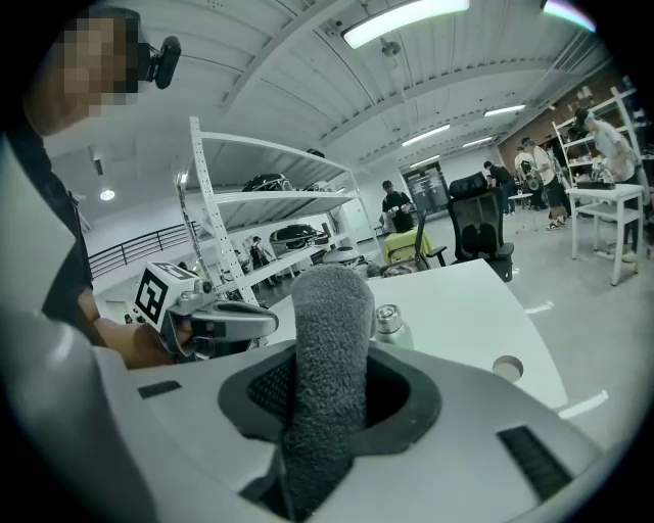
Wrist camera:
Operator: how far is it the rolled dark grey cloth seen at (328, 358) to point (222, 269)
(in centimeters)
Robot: 707.8 centimeters.
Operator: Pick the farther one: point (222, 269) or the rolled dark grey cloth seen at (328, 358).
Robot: Point (222, 269).
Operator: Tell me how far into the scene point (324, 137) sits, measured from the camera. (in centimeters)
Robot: 251.6 centimeters.
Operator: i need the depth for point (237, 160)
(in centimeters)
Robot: 95.4 centimeters.
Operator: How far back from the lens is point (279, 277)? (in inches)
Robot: 199.6 inches.
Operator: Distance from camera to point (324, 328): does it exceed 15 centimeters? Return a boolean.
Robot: False
